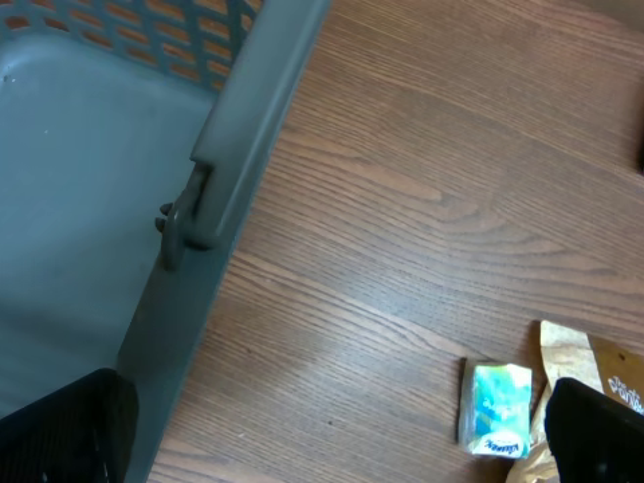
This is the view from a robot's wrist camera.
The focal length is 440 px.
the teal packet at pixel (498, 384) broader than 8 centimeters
nope
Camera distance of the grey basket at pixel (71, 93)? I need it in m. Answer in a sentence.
Seen from the camera, the grey basket at pixel (71, 93) lies at a depth of 0.348 meters.
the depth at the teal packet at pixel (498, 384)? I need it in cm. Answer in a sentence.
The camera is separated from the teal packet at pixel (498, 384) by 35.5 centimeters.
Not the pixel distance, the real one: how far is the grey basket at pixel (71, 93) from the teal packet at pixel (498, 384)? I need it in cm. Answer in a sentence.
The grey basket at pixel (71, 93) and the teal packet at pixel (498, 384) sit about 41.9 centimeters from each other.
